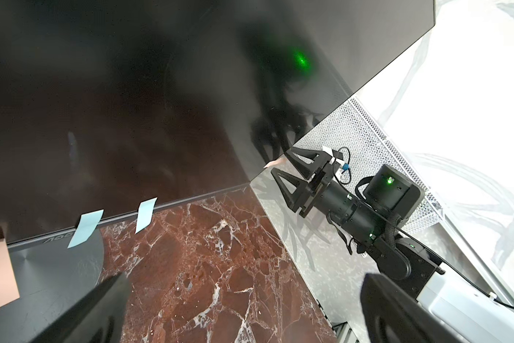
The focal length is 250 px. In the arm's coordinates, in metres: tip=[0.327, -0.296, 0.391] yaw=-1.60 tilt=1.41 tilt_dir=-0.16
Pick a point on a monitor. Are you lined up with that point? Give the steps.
Monitor: at (85, 43)
Going straight down, the gripper lands: below the image
Gap right in the image ≈ -0.093 m
Gap up in the image ≈ 0.063 m
Image right, in the arm's axes = (cos(yaw), sin(yaw)) = (cos(-1.60), sin(-1.60)) = (-0.029, -1.000)
Image up, in the arm's axes = (-sin(yaw), cos(yaw)) = (1.000, -0.029)
Move = gap right * image right + gap up * image up = -0.093 * (-0.029, -1.000) + 0.063 * (1.000, -0.029) = (0.066, 0.091) m
New position = tip + move = (0.327, -0.296) + (0.066, 0.091) = (0.393, -0.205) m
Distance to move = sqrt(0.066^2 + 0.091^2) = 0.112 m
Lined up (within 0.02 m)? 0.112 >= 0.02, so no
